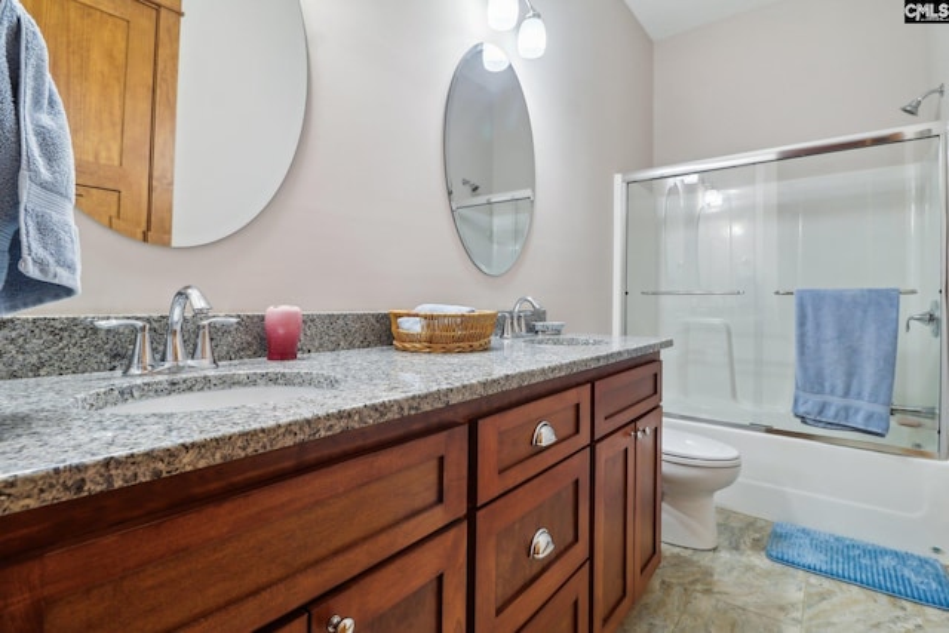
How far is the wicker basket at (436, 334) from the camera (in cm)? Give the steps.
Edges: (390, 329), (495, 329)
Actual size ≈ 25.1 cm
Apparent size = 495 − 390 = 105 px
Focal length ≈ 470 px
Depth = focal length × actual size / apparent size = 470 × 25.1 / 105 = 112.4 cm
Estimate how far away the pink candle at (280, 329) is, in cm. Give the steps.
Edges: (283, 305), (283, 360)
Actual size ≈ 11.2 cm
Apparent size = 360 − 305 = 55 px
Depth = focal length × actual size / apparent size = 470 × 11.2 / 55 = 95.7 cm
